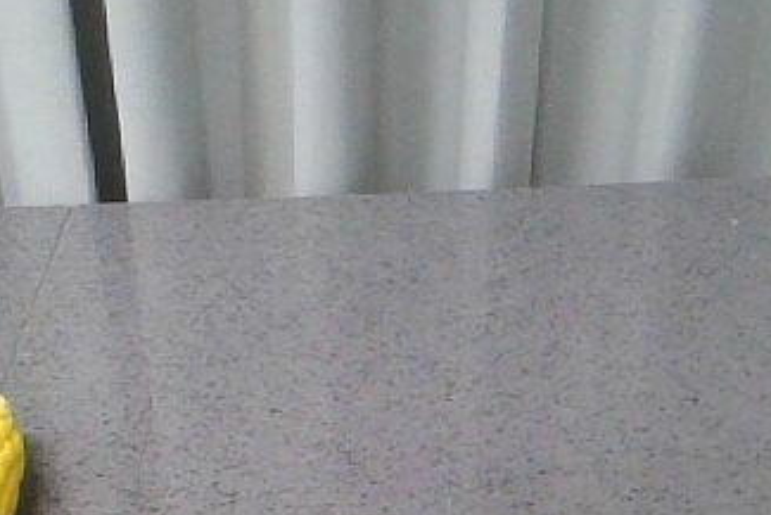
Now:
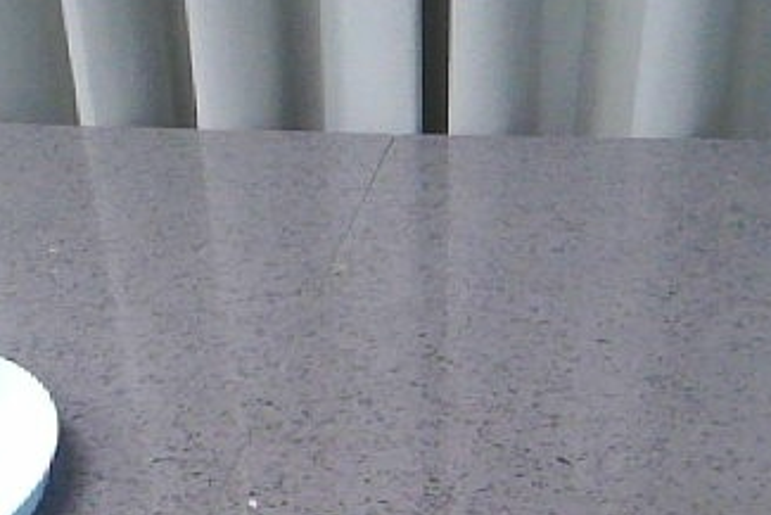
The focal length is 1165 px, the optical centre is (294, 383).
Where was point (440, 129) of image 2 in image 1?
[117, 197]
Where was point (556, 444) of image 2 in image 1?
out of view
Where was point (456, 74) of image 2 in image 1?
[124, 145]
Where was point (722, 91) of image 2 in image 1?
[369, 148]
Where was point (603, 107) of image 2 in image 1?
[266, 168]
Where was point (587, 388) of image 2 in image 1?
[260, 460]
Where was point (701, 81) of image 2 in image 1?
[349, 141]
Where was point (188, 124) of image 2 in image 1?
out of view
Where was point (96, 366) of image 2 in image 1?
out of view
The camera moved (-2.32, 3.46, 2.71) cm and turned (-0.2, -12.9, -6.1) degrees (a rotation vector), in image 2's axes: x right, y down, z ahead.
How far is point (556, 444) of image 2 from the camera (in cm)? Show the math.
Match in image 1: out of view, so can't triangulate
Estimated depth ~ 44.8 cm
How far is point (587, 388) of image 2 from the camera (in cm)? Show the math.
Match in image 1: (260, 460)
Lens distortion: small
Corrected for the turn = (260, 460) rotated by (0.2, 12.9, 6.1) degrees = (517, 467)
Shift in y = 467 - 388 = 79 px
Pixels from centre = 467 - 383 = 84 px
Depth = (focal length * move down - pixels from centre * move ahead) / shift = (1165 * 3.46 - 84 * 2.71) / 79 = (4030.9 - 227.64) / 79 = 3803.26 / 79 = 48.1 cm
